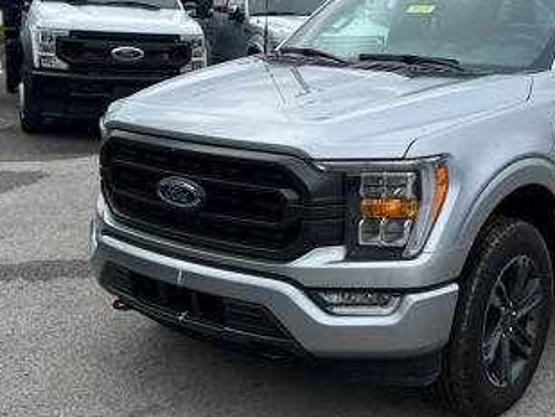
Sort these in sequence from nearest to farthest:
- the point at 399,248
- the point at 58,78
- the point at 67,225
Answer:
1. the point at 399,248
2. the point at 67,225
3. the point at 58,78

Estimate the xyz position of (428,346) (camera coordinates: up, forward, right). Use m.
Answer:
(-0.48, 2.89, 0.53)

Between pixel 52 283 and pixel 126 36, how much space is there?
4.41 meters

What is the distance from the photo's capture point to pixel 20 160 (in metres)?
8.46

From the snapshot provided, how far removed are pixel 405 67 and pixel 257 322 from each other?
1449 mm

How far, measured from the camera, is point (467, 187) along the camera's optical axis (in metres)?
2.92

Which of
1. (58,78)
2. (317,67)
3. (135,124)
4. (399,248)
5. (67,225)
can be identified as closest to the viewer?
(399,248)

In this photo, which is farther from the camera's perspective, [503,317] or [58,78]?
[58,78]

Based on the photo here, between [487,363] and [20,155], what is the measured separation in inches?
258

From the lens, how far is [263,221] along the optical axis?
117 inches

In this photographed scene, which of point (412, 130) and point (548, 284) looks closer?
point (412, 130)

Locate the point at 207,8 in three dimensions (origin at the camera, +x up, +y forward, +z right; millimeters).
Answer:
(2691, 11167, -938)

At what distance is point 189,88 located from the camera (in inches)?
146

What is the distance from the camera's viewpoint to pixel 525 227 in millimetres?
3237

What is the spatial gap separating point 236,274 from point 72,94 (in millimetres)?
6327

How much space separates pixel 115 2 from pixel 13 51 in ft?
10.8

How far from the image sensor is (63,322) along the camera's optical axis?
14.6 ft

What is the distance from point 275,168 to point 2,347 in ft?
6.50

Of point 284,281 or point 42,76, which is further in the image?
point 42,76

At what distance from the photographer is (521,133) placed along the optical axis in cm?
320

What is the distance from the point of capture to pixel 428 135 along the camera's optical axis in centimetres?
288

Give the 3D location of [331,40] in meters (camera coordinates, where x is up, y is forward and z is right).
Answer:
(0.91, 4.46, 0.29)

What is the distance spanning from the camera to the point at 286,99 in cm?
334
